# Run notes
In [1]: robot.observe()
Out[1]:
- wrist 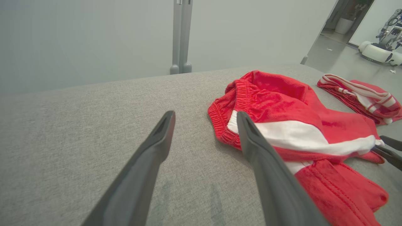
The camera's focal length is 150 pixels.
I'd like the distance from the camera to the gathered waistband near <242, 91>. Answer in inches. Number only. 7.7
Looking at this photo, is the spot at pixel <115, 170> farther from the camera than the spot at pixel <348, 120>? No.
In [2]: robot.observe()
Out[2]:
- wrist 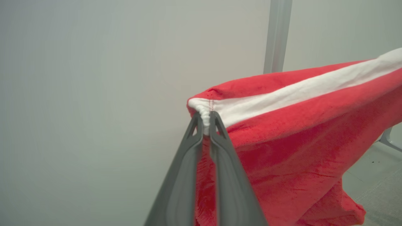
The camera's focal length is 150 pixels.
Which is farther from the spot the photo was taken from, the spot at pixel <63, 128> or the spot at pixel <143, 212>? spot at pixel <143, 212>
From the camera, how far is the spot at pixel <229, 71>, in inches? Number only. 13.1
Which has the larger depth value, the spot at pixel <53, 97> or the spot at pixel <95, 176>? spot at pixel <95, 176>
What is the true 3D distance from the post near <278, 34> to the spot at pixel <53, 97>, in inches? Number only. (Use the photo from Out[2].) 17.9
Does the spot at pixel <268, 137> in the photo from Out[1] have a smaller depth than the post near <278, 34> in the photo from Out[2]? Yes.
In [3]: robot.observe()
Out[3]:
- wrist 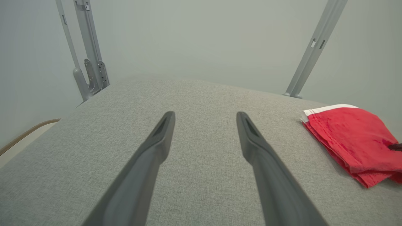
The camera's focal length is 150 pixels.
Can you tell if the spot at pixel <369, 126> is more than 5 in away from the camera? Yes.
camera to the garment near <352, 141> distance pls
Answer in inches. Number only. 9.5
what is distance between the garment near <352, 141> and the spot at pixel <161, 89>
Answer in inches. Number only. 15.3
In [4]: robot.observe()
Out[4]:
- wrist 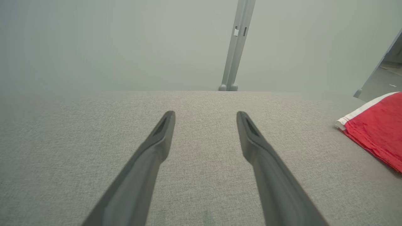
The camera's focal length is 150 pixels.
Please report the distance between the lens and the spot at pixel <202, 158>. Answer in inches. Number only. 8.5
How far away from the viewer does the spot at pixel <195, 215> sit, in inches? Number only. 6.2
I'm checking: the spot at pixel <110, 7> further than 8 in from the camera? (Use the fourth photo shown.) Yes.
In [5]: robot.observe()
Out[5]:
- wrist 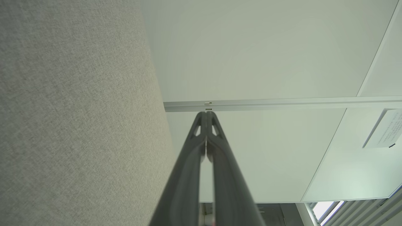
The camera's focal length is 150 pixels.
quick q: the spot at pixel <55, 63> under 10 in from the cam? Yes.
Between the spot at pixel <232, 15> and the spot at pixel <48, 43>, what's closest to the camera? spot at pixel <48, 43>
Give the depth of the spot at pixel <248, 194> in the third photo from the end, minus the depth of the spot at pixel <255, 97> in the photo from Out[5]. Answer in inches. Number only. -22.2
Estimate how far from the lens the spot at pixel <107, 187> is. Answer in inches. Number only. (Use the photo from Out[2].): 13.6
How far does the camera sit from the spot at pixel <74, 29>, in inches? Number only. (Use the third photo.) 24.4
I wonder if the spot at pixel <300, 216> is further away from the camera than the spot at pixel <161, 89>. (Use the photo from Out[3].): No.
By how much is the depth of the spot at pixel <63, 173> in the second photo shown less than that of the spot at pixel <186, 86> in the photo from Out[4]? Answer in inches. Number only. 16.3
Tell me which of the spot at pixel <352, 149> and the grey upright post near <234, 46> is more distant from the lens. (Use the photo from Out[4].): grey upright post near <234, 46>
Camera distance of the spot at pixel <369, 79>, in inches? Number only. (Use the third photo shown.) 25.8
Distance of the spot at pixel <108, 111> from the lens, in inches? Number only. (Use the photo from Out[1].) 8.5
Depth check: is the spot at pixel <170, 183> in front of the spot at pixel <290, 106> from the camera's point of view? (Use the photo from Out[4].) Yes.
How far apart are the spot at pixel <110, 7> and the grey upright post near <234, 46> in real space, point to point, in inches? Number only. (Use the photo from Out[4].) 18.8
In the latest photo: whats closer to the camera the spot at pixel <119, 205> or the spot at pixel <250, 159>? spot at pixel <119, 205>
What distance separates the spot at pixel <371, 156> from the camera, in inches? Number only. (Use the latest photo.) 34.9
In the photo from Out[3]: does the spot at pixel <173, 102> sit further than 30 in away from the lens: No.
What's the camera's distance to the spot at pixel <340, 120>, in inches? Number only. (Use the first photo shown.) 7.4
